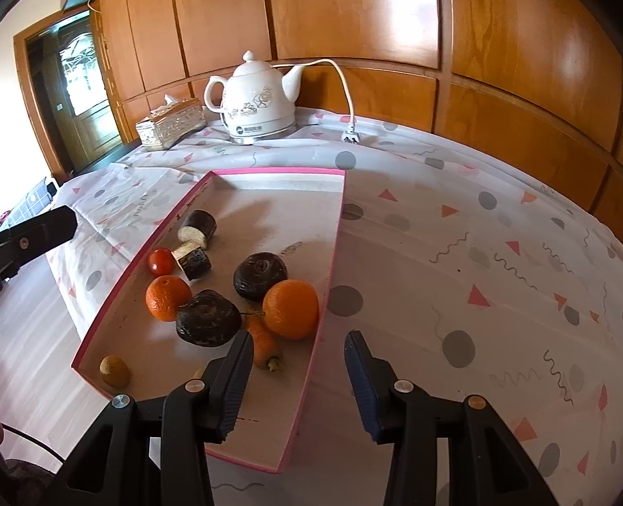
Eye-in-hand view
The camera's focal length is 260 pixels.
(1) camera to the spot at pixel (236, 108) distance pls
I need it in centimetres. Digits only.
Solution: 42.3
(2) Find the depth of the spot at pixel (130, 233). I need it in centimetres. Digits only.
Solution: 29.0
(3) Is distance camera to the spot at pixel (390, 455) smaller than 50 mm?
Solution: no
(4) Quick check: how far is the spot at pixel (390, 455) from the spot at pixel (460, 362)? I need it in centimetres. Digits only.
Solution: 8.8
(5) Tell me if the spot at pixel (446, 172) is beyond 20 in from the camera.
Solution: no
